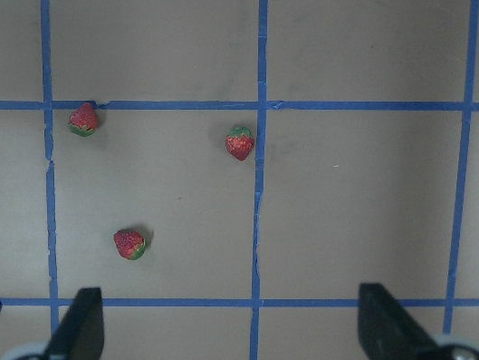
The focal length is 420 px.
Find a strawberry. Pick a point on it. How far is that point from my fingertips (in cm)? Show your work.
Where the fingertips would meet: at (228, 295), depth ≈ 16.0 cm
Strawberry: at (240, 141), depth ≈ 45.1 cm
Ahead = object depth - fingertip depth = 45.1 - 16.0 = 29.1 cm
Right of the fingertips ≈ 3.5 cm
Down from the fingertips ≈ -6.0 cm
Distance = √(ahead² + right² + down²) = √(29.1² + 3.5² + (-6.0)²) = 29.9 cm
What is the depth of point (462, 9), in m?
0.462
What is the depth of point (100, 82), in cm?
47.2
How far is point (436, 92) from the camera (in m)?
0.474
